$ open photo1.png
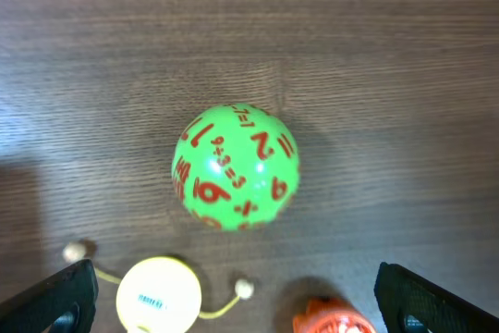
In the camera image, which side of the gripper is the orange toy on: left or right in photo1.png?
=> right
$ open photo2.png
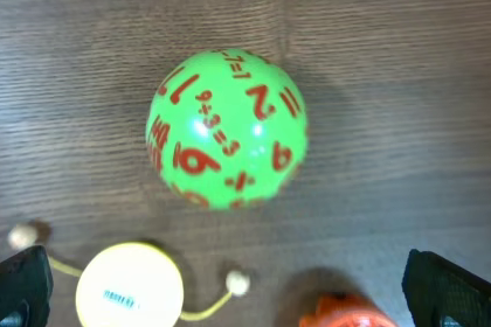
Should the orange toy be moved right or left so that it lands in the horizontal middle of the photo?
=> left
